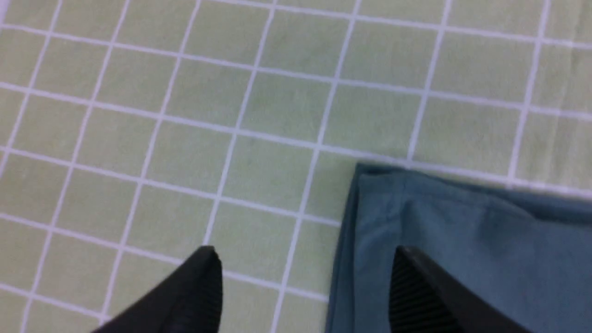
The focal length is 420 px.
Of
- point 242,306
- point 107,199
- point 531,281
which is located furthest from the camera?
point 107,199

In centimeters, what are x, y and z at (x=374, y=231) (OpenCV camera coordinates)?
(3.7, 2.9, 20.4)

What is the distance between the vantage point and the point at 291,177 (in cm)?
21.9

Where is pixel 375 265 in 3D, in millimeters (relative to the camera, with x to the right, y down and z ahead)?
(37, 45, 199)

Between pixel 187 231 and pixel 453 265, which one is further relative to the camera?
pixel 187 231

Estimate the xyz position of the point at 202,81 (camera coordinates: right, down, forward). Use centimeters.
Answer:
(-5.5, -5.2, 24.0)

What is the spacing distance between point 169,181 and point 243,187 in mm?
43

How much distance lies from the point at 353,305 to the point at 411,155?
0.258ft

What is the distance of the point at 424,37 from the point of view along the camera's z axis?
0.220 metres

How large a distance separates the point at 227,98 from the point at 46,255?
13.6cm

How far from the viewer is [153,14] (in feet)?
0.841

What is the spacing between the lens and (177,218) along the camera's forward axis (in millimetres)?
227

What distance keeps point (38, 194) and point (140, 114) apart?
7.7cm

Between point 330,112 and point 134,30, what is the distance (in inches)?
5.27

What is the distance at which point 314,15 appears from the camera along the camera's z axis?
235 mm

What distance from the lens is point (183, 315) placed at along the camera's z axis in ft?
0.279

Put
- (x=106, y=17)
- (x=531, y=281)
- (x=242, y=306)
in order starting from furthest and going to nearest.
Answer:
(x=106, y=17), (x=242, y=306), (x=531, y=281)

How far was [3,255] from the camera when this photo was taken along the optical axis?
24.4cm

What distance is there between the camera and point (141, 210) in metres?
0.232

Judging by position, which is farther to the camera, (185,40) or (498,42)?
(185,40)

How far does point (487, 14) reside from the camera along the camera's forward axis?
0.216 meters

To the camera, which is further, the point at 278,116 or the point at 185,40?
the point at 185,40

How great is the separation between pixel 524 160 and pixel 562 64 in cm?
5.2
